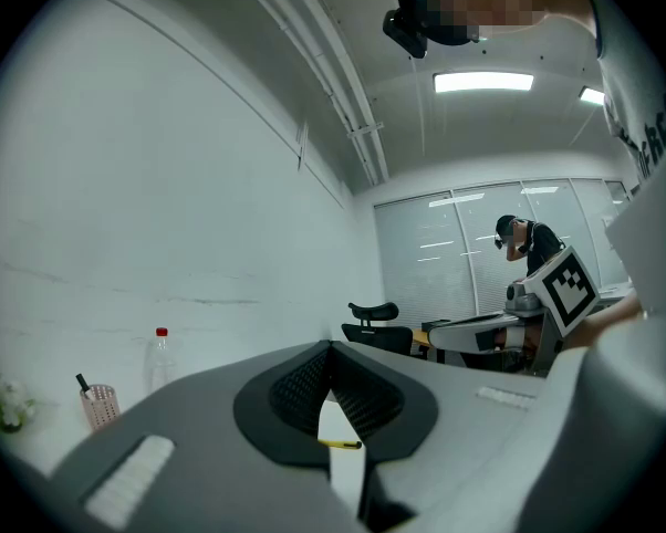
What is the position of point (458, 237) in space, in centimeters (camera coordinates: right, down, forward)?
(145.9, -33.7, 167.3)

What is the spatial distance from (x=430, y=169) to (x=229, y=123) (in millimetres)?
2351

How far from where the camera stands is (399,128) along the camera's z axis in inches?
81.32

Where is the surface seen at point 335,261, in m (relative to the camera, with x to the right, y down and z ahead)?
(0.024, -0.044, 1.460)

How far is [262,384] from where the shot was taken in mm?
60

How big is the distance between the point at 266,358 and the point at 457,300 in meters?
2.07

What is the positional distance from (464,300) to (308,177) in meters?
1.97

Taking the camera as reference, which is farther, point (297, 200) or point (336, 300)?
point (336, 300)

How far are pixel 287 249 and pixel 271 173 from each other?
1.464 ft

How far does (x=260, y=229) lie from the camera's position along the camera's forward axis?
2.436ft

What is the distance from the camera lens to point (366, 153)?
5.414 feet

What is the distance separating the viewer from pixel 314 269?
3.728 ft

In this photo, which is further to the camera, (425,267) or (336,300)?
(425,267)

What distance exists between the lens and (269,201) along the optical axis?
810 mm

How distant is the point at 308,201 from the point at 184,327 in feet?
3.46

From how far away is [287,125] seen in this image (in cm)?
102.1

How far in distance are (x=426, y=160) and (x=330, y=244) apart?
194.6 centimetres

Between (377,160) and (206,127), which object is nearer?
(206,127)

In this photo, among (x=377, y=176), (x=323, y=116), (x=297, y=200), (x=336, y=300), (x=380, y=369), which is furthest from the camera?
(x=377, y=176)

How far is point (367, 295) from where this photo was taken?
1948 millimetres

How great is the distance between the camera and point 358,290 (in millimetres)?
1932

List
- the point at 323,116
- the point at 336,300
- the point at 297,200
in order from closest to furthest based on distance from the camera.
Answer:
the point at 297,200 → the point at 336,300 → the point at 323,116

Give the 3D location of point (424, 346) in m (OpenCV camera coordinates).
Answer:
(0.724, 0.636, 1.163)
